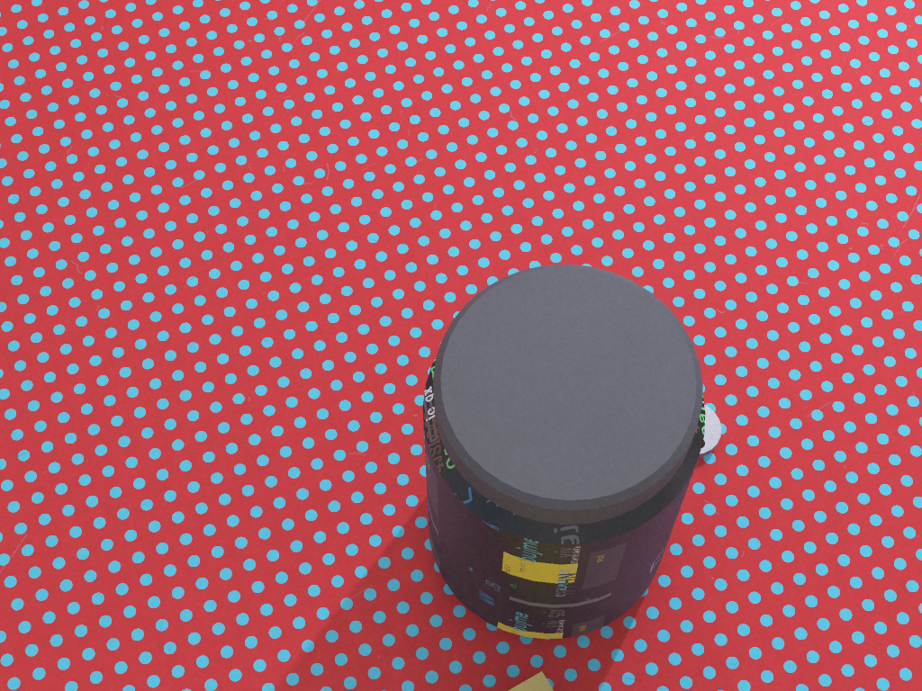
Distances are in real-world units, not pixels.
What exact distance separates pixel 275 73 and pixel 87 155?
3.00 inches

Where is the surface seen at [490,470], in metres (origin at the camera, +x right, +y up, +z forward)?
(0.007, -0.032, 0.416)

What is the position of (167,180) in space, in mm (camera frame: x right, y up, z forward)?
(-107, 60, 593)

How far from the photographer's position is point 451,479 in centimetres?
43.5

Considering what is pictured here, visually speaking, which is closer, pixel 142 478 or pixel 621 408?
pixel 621 408

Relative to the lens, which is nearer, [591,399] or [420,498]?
[591,399]

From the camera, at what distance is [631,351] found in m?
0.431

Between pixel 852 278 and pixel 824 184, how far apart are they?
0.039 meters

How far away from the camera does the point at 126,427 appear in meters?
0.551

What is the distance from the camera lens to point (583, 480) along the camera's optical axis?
1.362ft

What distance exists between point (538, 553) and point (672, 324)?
0.071 m

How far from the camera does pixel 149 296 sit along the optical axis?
57.2cm

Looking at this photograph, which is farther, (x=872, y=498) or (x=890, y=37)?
(x=890, y=37)

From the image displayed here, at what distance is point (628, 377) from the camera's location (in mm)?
427

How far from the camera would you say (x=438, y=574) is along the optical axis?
52.9cm

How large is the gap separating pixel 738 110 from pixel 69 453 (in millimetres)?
273

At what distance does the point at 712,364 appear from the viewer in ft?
1.841
